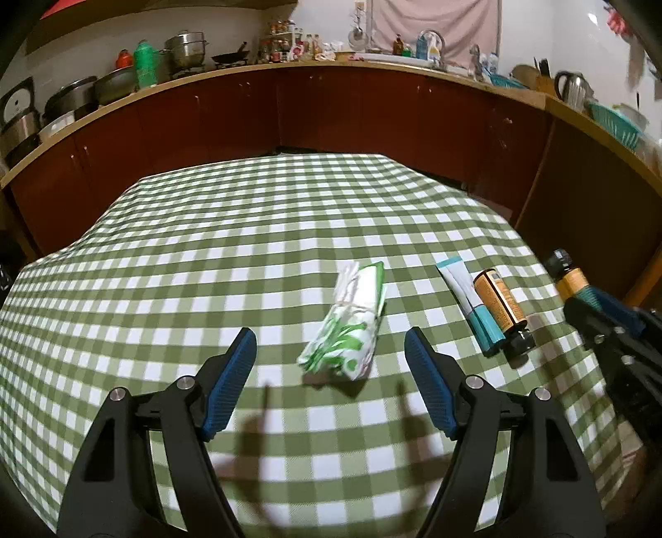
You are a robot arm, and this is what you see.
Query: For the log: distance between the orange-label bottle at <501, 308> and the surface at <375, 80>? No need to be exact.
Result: 166 cm.
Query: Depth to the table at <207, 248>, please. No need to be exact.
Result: 22 cm.
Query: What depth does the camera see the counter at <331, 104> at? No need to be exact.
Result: 151 cm.
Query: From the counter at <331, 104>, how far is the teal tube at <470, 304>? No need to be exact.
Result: 178 cm.
